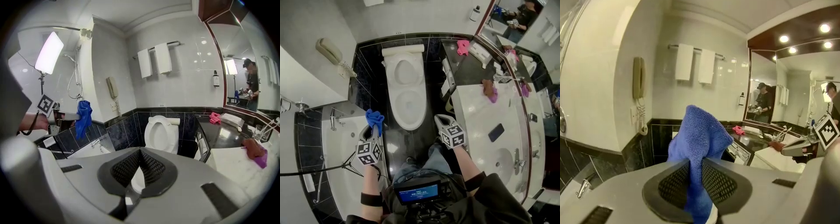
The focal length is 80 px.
Quick one: the wall handset at [638, 79] nearer the lens than pixel [678, 82]? True or false?
True.
Next, the distance between pixel [707, 123] and the wall handset at [638, 79]. [mm]
Roughly 433mm.
Pixel [707, 123] — depth, in mm?
Roughly 105mm.
Determine whether pixel [632, 102] is positioned farther from the camera than pixel [652, 137]. True or false?
False.
Is the separation between pixel [716, 83] and the camera under 440mm? True or false?
False.
By how much does the camera's distance to pixel [746, 144] exceed its distance to pixel [644, 86], in mm?
287mm more distance.
Say how far pixel [678, 82] is from pixel [652, 137]. [mm]
~657mm
Tell me how far it is between pixel [746, 144] and pixel [644, 86]. [mm]
About 870mm, straight-line.
